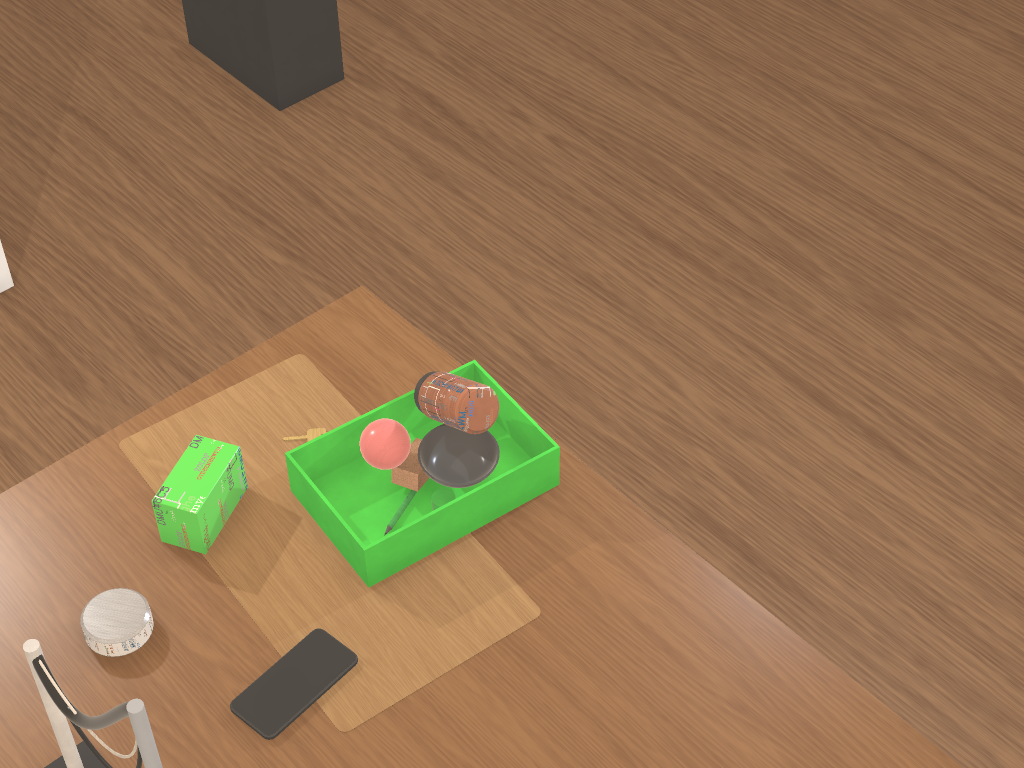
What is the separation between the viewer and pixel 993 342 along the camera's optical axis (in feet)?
11.103

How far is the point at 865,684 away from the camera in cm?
281.7

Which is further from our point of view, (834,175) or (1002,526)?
(834,175)

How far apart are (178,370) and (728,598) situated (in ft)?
5.144

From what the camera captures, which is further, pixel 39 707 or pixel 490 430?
pixel 490 430

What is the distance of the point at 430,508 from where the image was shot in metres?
2.237

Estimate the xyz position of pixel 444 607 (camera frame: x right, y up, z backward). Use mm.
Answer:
(-85, -281, -2126)

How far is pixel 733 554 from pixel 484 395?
98.0 cm

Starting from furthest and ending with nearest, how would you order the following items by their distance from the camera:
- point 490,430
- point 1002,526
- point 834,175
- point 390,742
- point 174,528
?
point 834,175 > point 1002,526 > point 490,430 > point 174,528 > point 390,742

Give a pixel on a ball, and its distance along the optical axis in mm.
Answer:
(385, 444), 2187 mm

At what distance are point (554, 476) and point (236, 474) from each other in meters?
0.420

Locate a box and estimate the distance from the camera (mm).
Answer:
(200, 494), 2153 mm

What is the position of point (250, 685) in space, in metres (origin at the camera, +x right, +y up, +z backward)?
(-0.316, -0.364, -2.038)

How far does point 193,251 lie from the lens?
11.831 feet

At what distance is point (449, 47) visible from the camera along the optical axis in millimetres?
4127

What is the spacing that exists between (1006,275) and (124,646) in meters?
2.167

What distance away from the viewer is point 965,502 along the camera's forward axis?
3.092 metres

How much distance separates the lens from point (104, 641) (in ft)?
6.748

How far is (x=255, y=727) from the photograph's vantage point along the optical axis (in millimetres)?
1996
